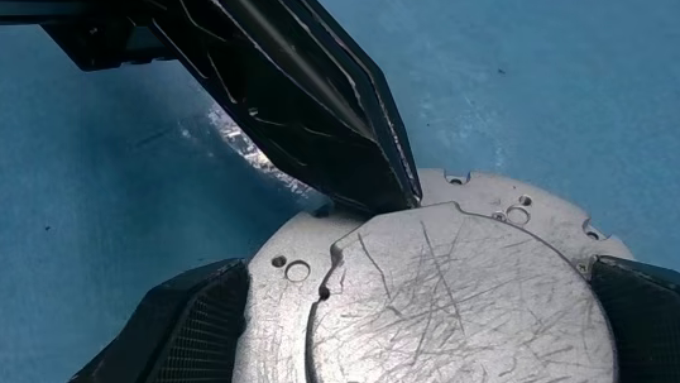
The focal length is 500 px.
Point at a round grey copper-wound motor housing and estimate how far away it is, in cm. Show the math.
Location: (426, 358)
Opposite edges: (238, 346), (612, 346)
Span in pixels = 612 - 238 = 374 px
True span ≈ 6.4 cm
Depth = focal length · true span / span in pixels = 500 · 6.4 / 374 = 8.6 cm
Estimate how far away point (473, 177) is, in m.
0.112
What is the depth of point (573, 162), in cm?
17.3
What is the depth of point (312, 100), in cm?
9.9
